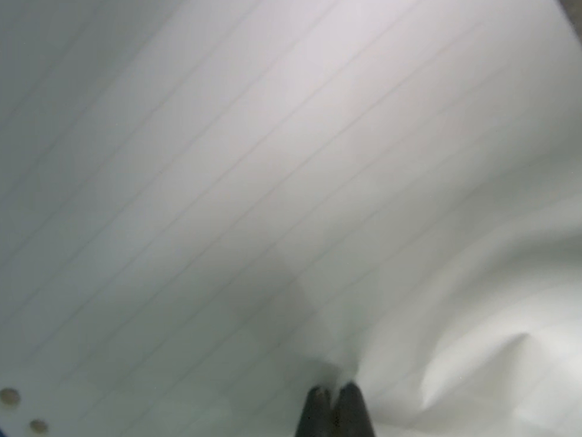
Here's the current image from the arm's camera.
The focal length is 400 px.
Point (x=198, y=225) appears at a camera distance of 3.3 inches.
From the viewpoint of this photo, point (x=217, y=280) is 3.5 inches away.
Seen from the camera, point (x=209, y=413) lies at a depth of 3.8 inches.
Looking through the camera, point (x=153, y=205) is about 3.3 inches away.
